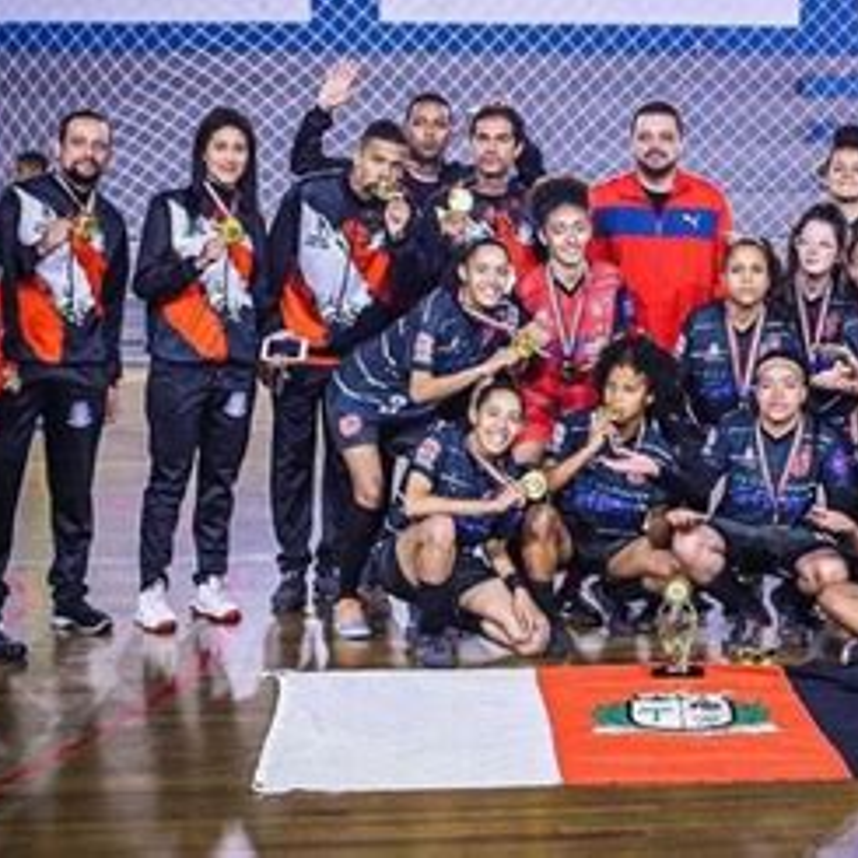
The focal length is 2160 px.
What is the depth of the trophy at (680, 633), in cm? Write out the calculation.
Edges: (677, 577), (677, 676)
True size: about 25.8 cm
Apparent size = 676 - 577 = 99 px
Distance = focal length * true size / apparent size = 2160 * 25.8 / 99 = 562.9 cm
